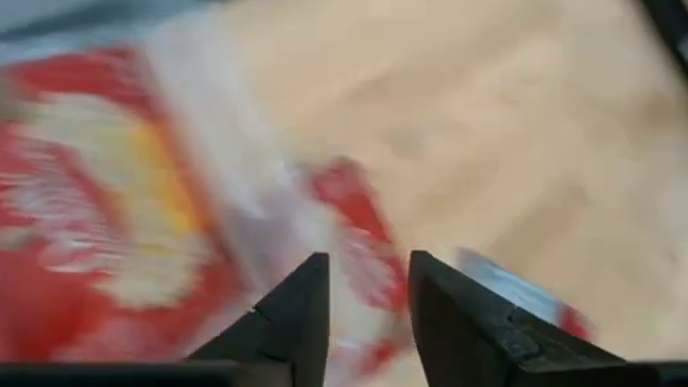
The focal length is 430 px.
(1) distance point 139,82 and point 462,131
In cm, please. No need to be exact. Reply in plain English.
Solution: A string stretched from point 139,82 to point 462,131 would measure 29cm.
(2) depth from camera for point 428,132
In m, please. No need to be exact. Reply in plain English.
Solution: The z-distance from the camera to point 428,132 is 0.40m.
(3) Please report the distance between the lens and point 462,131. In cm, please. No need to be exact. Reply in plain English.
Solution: Point 462,131 is at a depth of 42cm.
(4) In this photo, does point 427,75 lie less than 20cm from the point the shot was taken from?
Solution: no
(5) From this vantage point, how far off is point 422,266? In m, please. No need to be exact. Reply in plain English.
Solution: Point 422,266 has a depth from the camera of 0.10m.
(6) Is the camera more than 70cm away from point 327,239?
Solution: no
